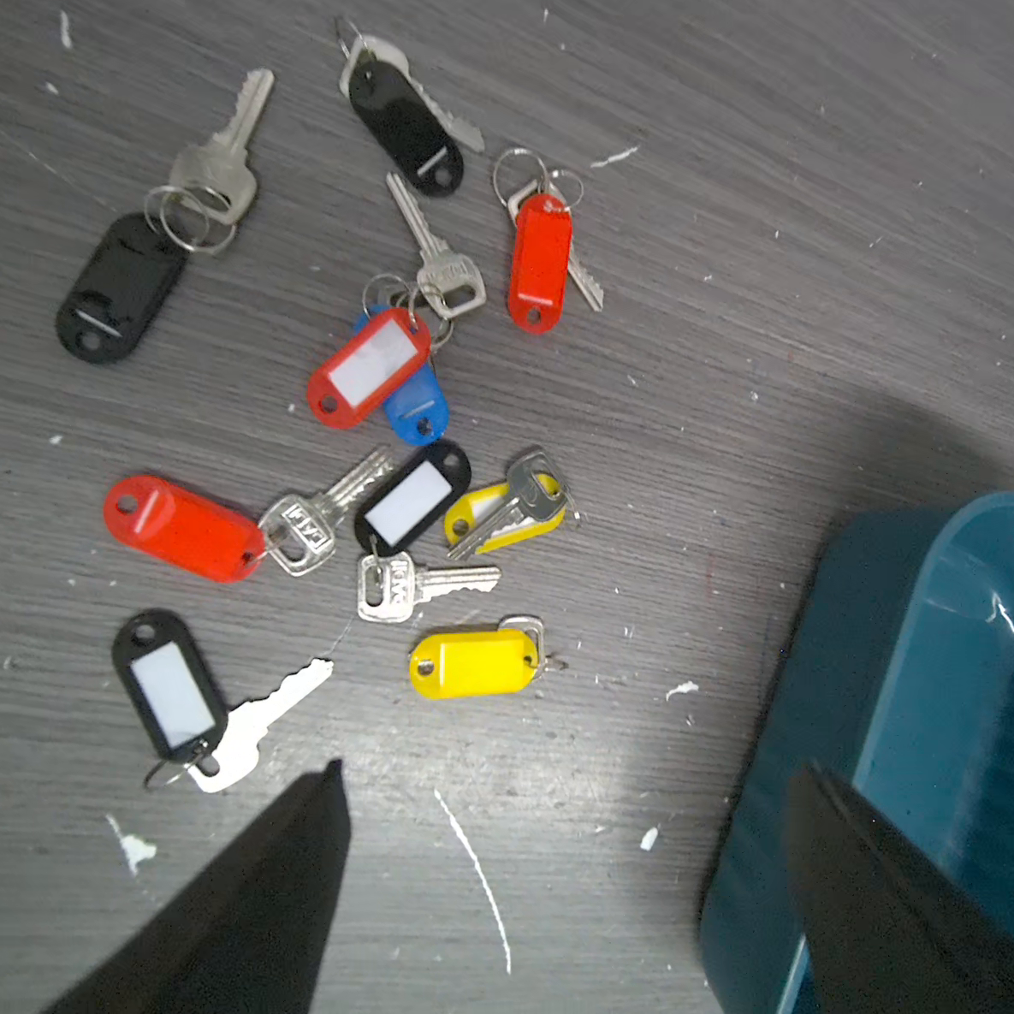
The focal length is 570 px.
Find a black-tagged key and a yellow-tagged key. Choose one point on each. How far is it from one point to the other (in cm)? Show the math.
Black-tagged key: pixel (133, 270), depth ~ 18.2 cm
Yellow-tagged key: pixel (458, 662), depth ~ 21.5 cm
Gap across the image ~ 16.0 cm
Depth gap = 21.5 - 18.2 = 3.3 cm
Distance = sqrt(gap across the image**2 + depth gap**2) = sqrt(16.0**2 + 3.3**2) = 16.3 cm
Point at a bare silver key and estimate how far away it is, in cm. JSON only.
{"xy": [298, 524], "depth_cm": 20.1}
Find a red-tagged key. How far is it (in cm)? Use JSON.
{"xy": [173, 524], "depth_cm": 18.6}
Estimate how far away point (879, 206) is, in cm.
28.2
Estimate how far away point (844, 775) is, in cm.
20.9
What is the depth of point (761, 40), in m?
0.260
